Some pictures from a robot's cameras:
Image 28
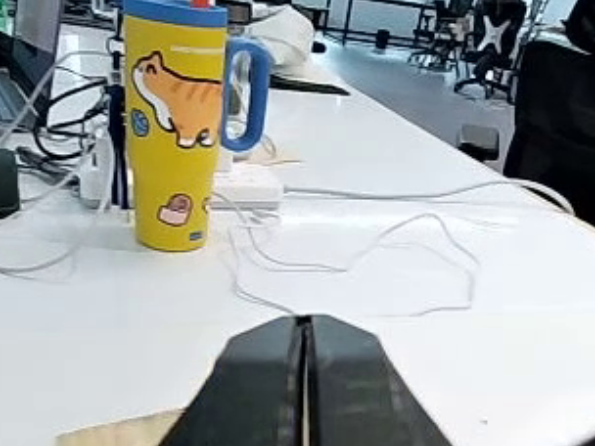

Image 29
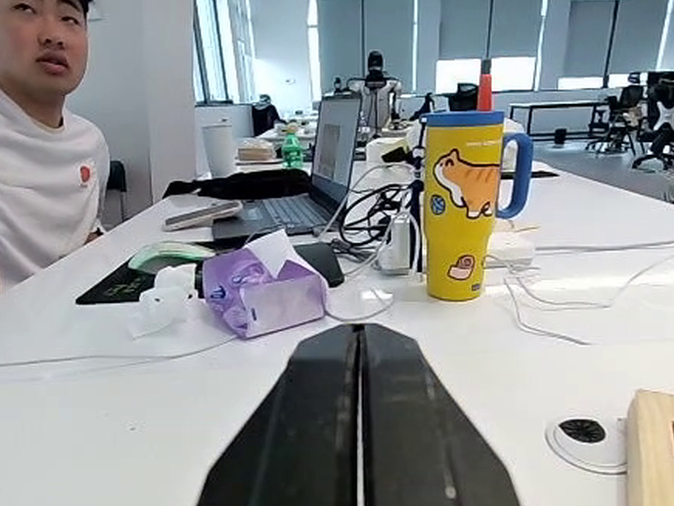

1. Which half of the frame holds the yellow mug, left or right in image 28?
left
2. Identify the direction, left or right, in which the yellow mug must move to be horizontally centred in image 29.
left
